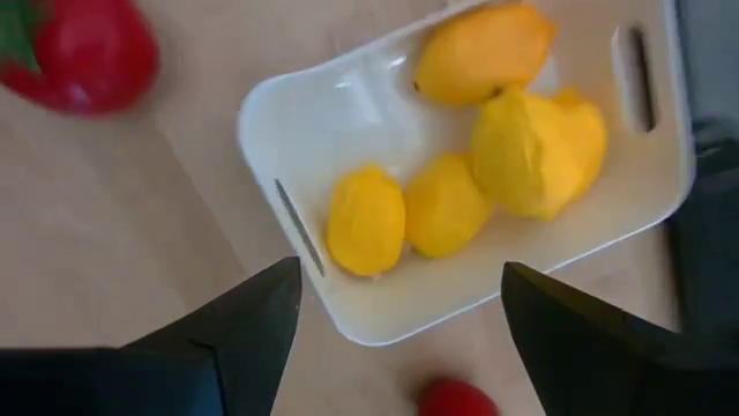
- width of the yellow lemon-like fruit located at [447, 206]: 0.049 m
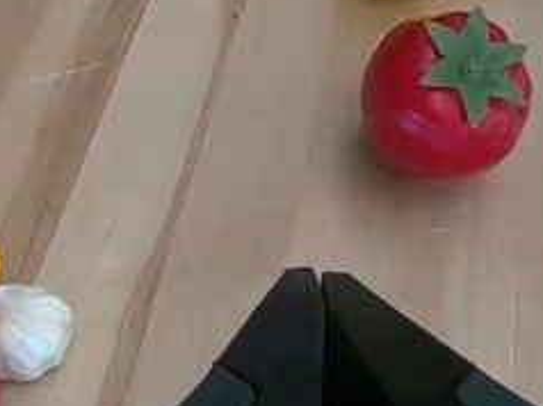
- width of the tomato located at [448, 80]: 0.067 m
